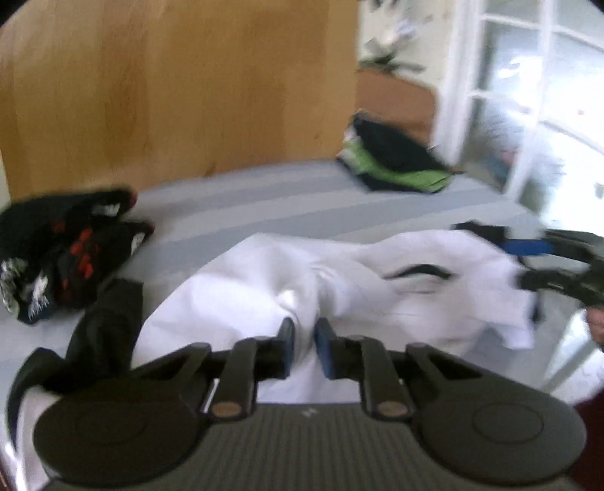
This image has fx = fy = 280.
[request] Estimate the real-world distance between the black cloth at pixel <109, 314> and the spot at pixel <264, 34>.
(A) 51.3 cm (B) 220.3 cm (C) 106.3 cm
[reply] (A)
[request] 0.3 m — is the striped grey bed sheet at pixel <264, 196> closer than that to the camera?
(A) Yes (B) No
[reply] (B)
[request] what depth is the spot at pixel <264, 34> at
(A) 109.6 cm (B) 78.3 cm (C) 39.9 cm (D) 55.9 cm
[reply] (C)
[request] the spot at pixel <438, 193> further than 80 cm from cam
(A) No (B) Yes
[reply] (A)
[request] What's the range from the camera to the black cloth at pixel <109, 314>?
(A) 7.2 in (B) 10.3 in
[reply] (A)
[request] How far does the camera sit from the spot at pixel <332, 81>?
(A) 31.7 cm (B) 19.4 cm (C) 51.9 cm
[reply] (C)
